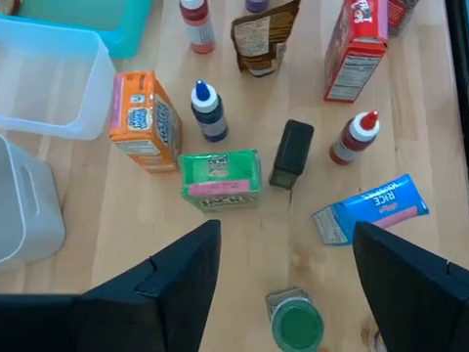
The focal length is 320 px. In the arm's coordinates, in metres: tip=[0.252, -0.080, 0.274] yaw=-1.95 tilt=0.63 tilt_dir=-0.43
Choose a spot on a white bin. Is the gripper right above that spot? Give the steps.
White bin: pixel (1, 210)
Spot straight below the gripper: (259, 261)
Error right in the picture ≈ -0.323 m
Error up in the picture ≈ 0.063 m
Picture right, in the arm's axes = (cos(yaw), sin(yaw)) = (cos(-1.95), sin(-1.95)) = (-0.370, -0.929)
Picture up, in the arm's axes = (-sin(yaw), cos(yaw)) = (0.929, -0.370)
Move = error right × picture right + error up × picture up = -0.323 × (-0.370, -0.929) + 0.063 × (0.929, -0.370) = (0.178, 0.277) m
New position = tip + move = (0.252, -0.080) + (0.178, 0.277) = (0.430, 0.197) m
Distance to move = √(0.178² + 0.277²) = 0.329 m
Lined up (within 0.02 m)? 0.329 ≥ 0.02, so no
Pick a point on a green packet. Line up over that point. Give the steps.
Green packet: pixel (222, 185)
Spot straight below the gripper: (259, 261)
Error right in the picture ≈ -0.036 m
Error up in the picture ≈ 0.061 m
Picture right, in the arm's axes = (cos(yaw), sin(yaw)) = (cos(-1.95), sin(-1.95)) = (-0.370, -0.929)
Picture up, in the arm's axes = (-sin(yaw), cos(yaw)) = (0.929, -0.370)
Move = error right × picture right + error up × picture up = -0.036 × (-0.370, -0.929) + 0.061 × (0.929, -0.370) = (0.070, 0.011) m
New position = tip + move = (0.252, -0.080) + (0.070, 0.011) = (0.322, -0.069) m
Distance to move = √(0.070² + 0.011²) = 0.071 m
Lined up to begin with (within 0.02 m)? 0.071 ≥ 0.02, so no
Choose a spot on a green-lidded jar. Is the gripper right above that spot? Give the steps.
Green-lidded jar: pixel (296, 319)
Spot straight below the gripper: (259, 261)
Error right in the picture ≈ 0.028 m
Error up in the picture ≈ -0.051 m
Picture right, in the arm's axes = (cos(yaw), sin(yaw)) = (cos(-1.95), sin(-1.95)) = (-0.370, -0.929)
Picture up, in the arm's axes = (-sin(yaw), cos(yaw)) = (0.929, -0.370)
Move = error right × picture right + error up × picture up = 0.028 × (-0.370, -0.929) + (-0.051) × (0.929, -0.370) = (-0.058, -0.007) m
New position = tip + move = (0.252, -0.080) + (-0.058, -0.007) = (0.194, -0.087) m
Distance to move = √((-0.058)² + (-0.007)²) = 0.058 m
Lined up (within 0.02 m)? 0.058 ≥ 0.02, so no
